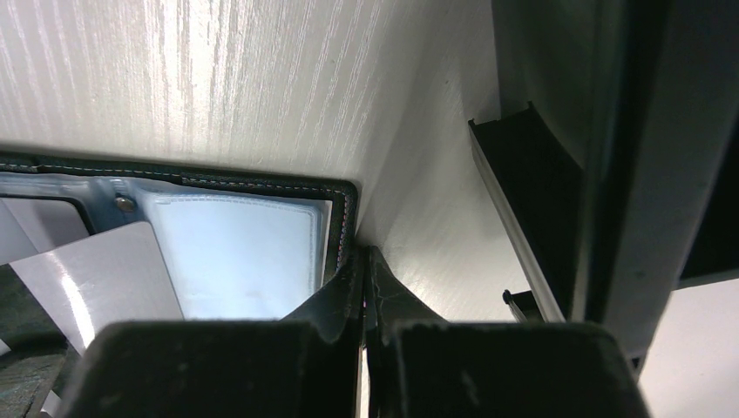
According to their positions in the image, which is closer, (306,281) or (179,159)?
(179,159)

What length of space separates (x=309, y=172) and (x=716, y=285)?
192mm

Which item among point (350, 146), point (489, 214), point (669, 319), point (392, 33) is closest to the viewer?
point (392, 33)

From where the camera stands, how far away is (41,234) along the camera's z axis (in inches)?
4.87

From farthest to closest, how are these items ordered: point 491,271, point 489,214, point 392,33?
point 491,271
point 489,214
point 392,33

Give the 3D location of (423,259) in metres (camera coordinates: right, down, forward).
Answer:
(0.023, 0.020, 0.155)

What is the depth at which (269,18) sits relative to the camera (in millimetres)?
96

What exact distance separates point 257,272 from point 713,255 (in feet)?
0.465

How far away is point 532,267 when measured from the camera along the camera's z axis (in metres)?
0.073

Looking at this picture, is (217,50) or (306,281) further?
(306,281)

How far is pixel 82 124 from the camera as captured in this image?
0.112m

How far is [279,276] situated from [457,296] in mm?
81

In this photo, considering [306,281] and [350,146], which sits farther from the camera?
[306,281]

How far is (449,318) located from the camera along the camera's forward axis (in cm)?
18.2

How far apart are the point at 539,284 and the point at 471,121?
0.057m

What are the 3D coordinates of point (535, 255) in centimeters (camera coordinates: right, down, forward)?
(3.1, 0.8, 6.9)

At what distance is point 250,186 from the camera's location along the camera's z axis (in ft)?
0.407

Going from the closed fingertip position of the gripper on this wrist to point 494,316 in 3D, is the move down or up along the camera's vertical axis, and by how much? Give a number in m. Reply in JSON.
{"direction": "down", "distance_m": 0.035}

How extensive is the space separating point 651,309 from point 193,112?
116mm

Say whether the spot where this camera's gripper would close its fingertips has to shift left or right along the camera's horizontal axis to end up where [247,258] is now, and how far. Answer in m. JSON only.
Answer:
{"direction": "left", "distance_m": 0.043}

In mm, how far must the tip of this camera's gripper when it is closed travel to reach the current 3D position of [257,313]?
51

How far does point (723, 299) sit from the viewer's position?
179 millimetres

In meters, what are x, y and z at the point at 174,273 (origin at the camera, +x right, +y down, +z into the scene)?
(-0.072, 0.023, 0.141)

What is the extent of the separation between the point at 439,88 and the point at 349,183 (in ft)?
0.140

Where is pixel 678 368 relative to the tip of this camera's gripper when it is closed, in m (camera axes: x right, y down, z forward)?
(0.187, 0.078, 0.073)

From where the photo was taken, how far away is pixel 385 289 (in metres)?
0.097

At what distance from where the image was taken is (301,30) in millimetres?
98
